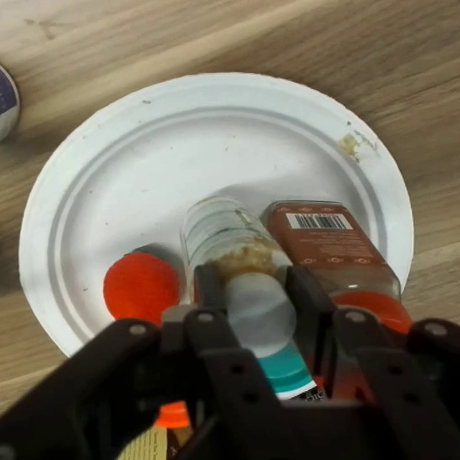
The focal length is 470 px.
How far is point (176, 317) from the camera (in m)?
0.143
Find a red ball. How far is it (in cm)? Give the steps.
Position in the image: (139, 287)
Edges: (103, 283), (179, 291)
Size in the image = sqrt((179 - 103)^2 + (291 - 283)^2) = 76 px
Real size ≈ 4.2 cm
Distance from the camera = focal length * real size / size in the image = 470 * 4.2 / 76 = 26.0 cm
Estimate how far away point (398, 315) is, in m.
0.175
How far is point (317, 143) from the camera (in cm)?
23.6
